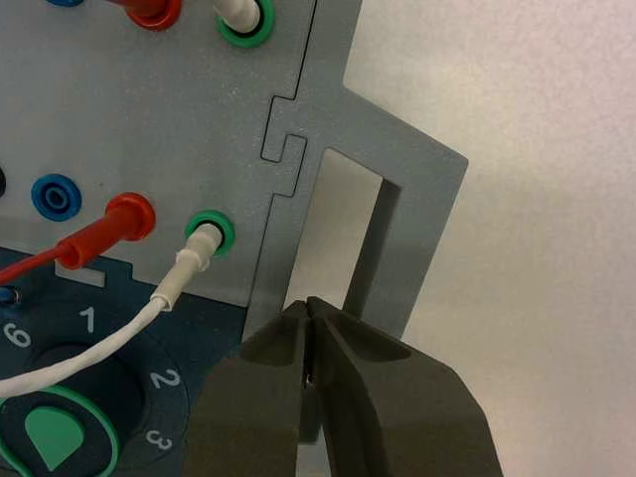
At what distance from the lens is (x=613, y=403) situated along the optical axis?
24.8 cm

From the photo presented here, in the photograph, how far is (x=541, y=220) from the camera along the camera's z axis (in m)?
0.21

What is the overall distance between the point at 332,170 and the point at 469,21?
0.275 ft

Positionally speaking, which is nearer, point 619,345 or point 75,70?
point 75,70

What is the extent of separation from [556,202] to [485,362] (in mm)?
93

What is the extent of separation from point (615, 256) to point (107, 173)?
0.23 metres

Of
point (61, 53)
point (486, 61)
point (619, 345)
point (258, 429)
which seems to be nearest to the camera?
point (258, 429)

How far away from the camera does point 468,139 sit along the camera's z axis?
0.646 ft

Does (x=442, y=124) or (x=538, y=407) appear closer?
(x=442, y=124)

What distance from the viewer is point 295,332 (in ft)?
0.35

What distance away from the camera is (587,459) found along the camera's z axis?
26.2cm

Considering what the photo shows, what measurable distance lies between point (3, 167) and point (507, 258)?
213mm

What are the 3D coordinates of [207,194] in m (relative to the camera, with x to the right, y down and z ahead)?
(-0.031, -0.012, 0.116)

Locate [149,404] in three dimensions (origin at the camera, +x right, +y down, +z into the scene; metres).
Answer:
(-0.060, 0.059, 0.145)

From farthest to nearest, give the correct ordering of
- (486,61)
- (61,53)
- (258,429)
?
1. (486,61)
2. (61,53)
3. (258,429)

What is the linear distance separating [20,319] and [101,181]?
60mm

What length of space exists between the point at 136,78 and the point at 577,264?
0.21 m

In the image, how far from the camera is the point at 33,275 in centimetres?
12.6

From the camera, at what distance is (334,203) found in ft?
0.69

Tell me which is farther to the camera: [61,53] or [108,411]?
[108,411]

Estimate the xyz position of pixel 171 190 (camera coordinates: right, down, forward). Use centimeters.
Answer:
(-4.1, -1.4, 11.5)

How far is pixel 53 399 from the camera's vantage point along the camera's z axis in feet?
0.40

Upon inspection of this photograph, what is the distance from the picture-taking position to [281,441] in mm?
69
